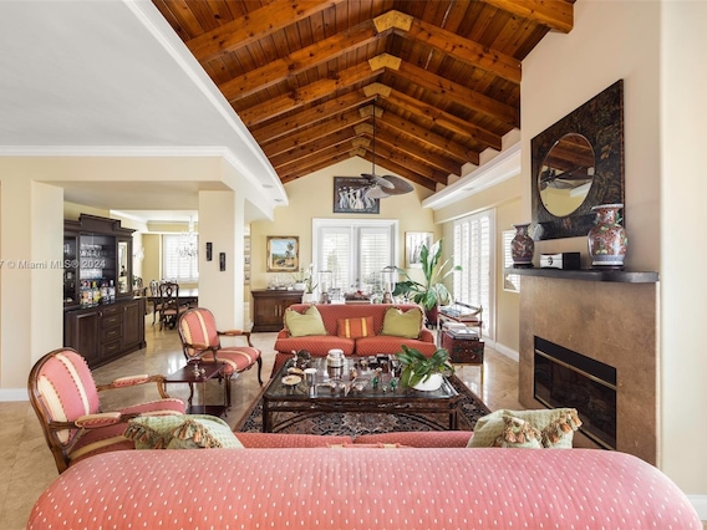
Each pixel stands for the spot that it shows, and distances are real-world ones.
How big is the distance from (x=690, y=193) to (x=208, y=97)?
3232 millimetres

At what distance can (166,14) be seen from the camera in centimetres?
251

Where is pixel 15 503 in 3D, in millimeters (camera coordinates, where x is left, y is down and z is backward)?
(2102, 1481, -2139)

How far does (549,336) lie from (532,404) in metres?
0.73

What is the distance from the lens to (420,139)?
5991 millimetres

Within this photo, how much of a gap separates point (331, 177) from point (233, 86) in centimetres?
466

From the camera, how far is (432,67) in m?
4.24

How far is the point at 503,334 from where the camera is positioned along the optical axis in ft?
18.9

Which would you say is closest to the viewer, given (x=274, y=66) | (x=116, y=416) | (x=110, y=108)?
(x=116, y=416)

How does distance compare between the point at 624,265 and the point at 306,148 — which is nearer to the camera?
the point at 624,265

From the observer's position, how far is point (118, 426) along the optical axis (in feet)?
7.03

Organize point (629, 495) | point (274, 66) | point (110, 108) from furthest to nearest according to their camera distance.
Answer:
point (274, 66) → point (110, 108) → point (629, 495)

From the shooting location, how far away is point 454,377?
4370mm

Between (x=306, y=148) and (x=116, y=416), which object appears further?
(x=306, y=148)

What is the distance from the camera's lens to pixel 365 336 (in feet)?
14.9

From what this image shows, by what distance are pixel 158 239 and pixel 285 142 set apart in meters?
6.47

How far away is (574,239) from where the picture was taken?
9.30ft

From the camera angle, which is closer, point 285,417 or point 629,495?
point 629,495

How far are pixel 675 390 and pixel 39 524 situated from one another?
2.91 m

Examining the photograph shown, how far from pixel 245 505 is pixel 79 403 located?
1.81 m

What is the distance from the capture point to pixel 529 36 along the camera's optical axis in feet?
10.8

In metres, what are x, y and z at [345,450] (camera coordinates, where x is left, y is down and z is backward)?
(0.03, 0.60, -1.14)

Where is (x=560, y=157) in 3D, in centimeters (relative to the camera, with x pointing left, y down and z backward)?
(-170, -88, -294)
